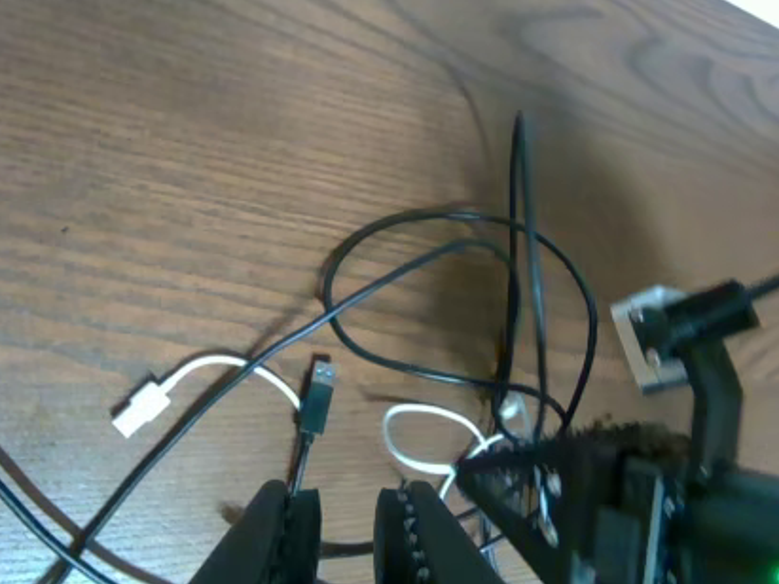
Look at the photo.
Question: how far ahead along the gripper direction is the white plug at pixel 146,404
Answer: 175 mm

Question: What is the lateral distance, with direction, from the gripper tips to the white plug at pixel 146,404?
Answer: 97 mm left

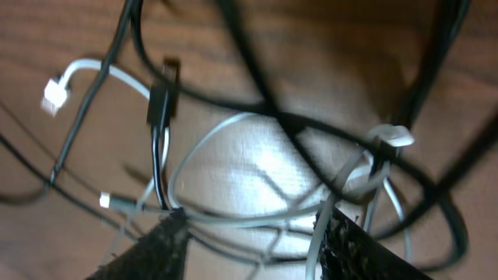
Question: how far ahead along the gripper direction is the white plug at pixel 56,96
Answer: 110 mm

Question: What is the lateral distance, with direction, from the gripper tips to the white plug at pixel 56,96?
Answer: 143 mm left

